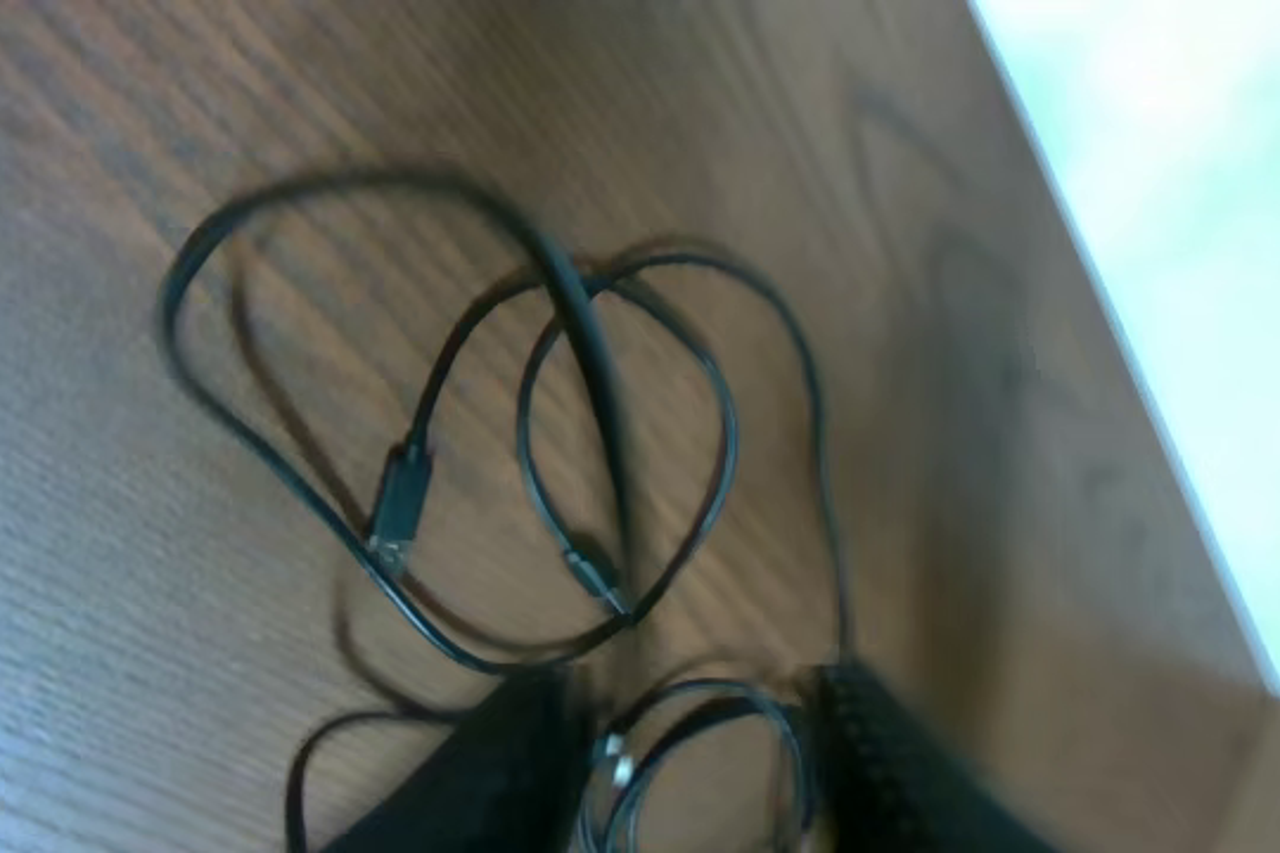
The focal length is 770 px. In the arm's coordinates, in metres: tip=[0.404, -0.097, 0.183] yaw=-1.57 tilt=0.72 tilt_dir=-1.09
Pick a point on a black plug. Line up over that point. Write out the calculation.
Black plug: at (411, 463)
Spot straight below the gripper: (318, 461)
Offset right in the picture ~ 0.028 m
Offset up in the picture ~ -0.003 m
Picture right, in the arm's axes = (cos(yaw), sin(yaw)) = (cos(-1.57), sin(-1.57)) = (0.001, -1.000)
Picture up, in the arm's axes = (-sin(yaw), cos(yaw)) = (1.000, 0.001)
Move = offset right * picture right + offset up * picture up = 0.028 * (0.001, -1.000) + (-0.003) * (1.000, 0.001) = (-0.003, -0.028) m
Target = tip + move = (0.404, -0.097) + (-0.003, -0.028) = (0.401, -0.125) m
Distance to move = sqrt((-0.003)**2 + (-0.028)**2) = 0.028 m
Lined up before the move (within 0.02 m)? 0.028 >= 0.02, so no
